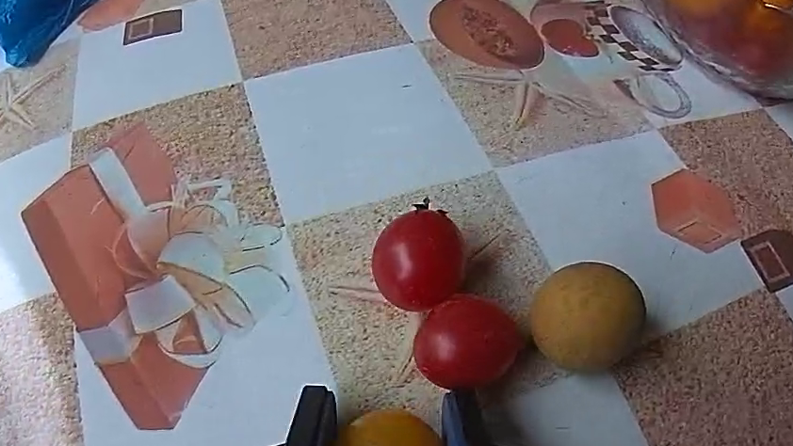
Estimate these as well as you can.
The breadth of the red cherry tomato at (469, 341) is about 21 mm.
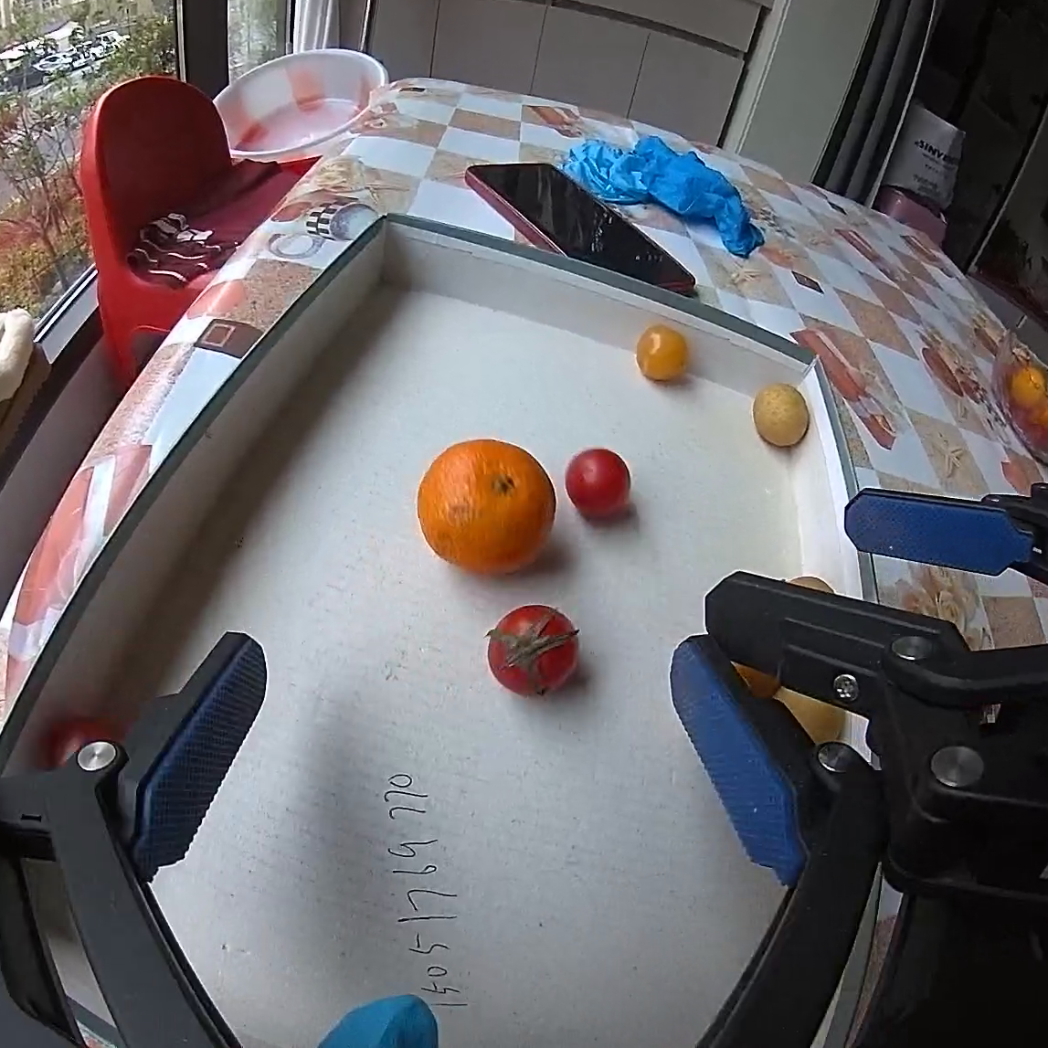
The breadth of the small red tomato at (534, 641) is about 22 mm.
